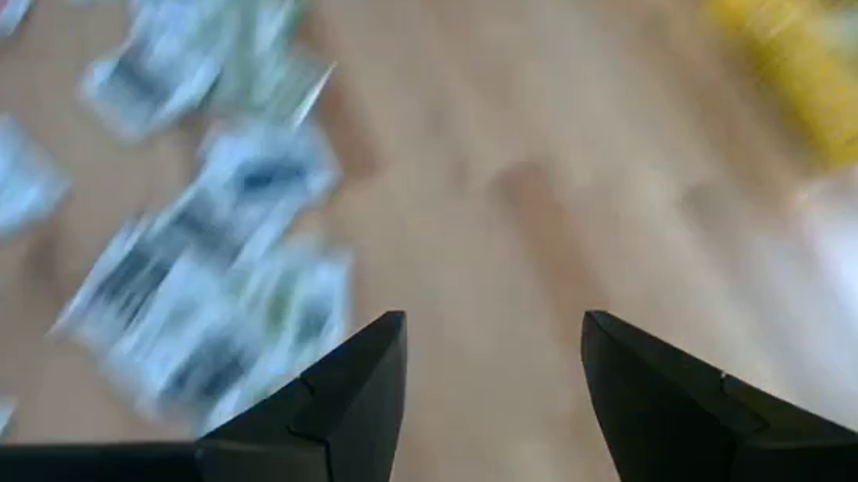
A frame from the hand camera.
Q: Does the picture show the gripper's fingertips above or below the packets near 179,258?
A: Below.
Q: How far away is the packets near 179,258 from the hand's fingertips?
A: Approximately 17.0 cm.
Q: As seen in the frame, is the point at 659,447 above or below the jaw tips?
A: Below.
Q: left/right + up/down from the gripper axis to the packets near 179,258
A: Left: 13.0 cm and down: 2.7 cm.
